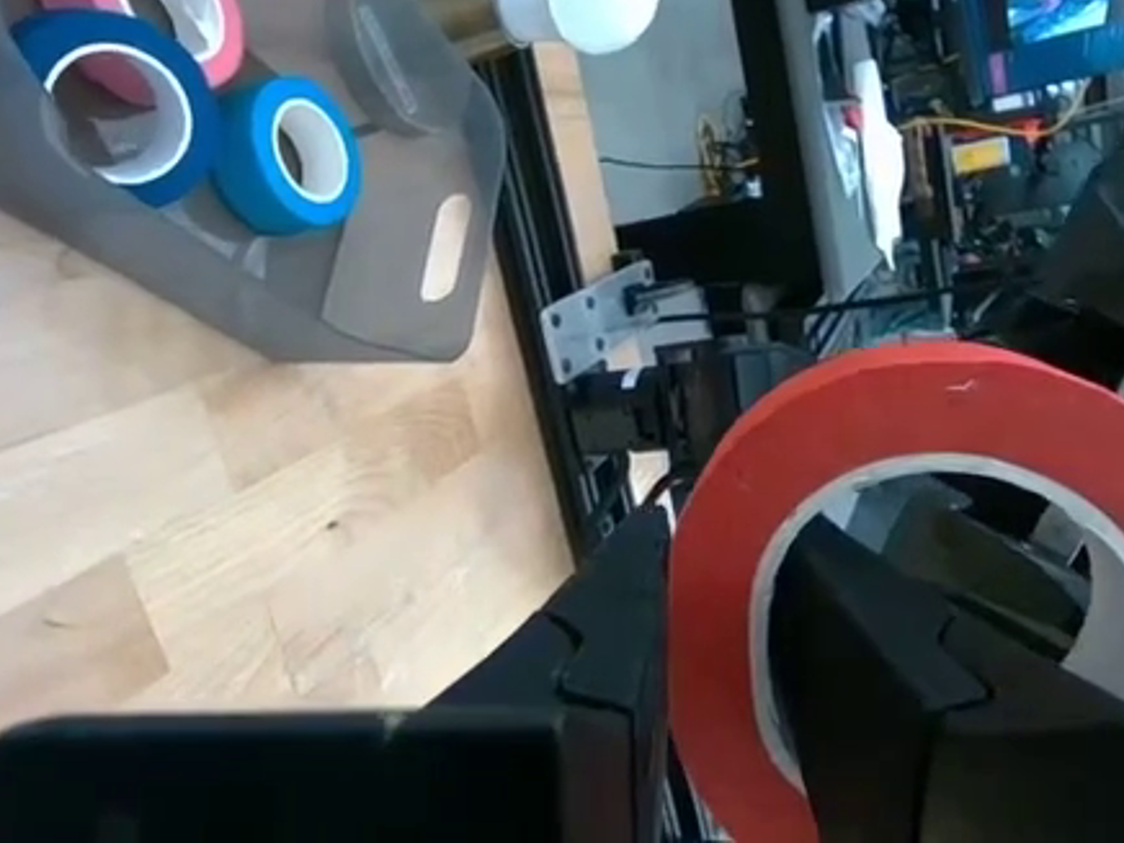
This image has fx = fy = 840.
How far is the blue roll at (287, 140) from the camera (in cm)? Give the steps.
Physical span ~ 6.3 cm
Opposite edges: (287, 78), (287, 233)
Span in the image = 233 - 78 = 155 px
Depth = focal length * physical span / span in the image = 840 * 6.3 / 155 = 34.1 cm
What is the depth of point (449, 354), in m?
0.338
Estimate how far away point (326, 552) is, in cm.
37.2
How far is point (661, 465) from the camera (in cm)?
64.2
